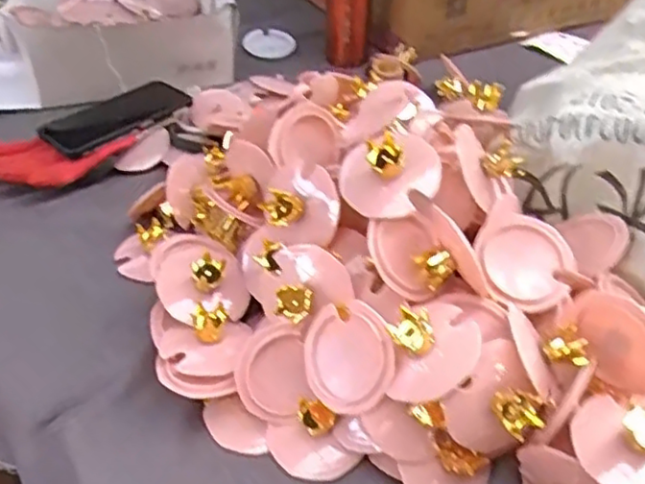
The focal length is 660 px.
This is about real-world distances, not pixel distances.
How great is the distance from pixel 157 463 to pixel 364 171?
275 mm

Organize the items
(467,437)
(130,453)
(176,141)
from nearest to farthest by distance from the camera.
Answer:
(467,437)
(130,453)
(176,141)

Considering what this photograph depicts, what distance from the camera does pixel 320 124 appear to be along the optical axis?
0.573 m

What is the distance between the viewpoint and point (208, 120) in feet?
2.750

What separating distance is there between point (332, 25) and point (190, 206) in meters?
0.454

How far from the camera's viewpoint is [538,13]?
1134mm

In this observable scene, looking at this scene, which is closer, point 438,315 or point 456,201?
point 438,315

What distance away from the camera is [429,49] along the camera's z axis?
103.0cm

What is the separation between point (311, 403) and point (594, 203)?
0.306 metres

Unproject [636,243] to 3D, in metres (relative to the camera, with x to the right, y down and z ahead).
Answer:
(0.254, 0.001, 0.535)

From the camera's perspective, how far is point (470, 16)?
1.039m

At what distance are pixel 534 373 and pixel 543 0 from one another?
2.881 ft

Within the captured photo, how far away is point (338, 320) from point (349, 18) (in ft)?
2.072

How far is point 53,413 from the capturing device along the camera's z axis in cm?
52.1

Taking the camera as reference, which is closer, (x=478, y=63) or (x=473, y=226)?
(x=473, y=226)

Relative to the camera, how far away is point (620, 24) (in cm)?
83.8

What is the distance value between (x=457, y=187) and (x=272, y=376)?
0.677ft

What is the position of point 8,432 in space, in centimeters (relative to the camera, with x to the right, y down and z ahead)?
(-24.8, 15.0, 52.3)

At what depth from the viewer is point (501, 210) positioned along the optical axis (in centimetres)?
52.5

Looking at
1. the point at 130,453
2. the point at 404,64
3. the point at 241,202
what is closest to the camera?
the point at 130,453

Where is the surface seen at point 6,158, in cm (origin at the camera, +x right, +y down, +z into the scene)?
(-35.6, -9.3, 74.6)

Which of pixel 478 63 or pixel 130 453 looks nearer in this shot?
pixel 130 453

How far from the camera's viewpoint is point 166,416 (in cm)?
51.6
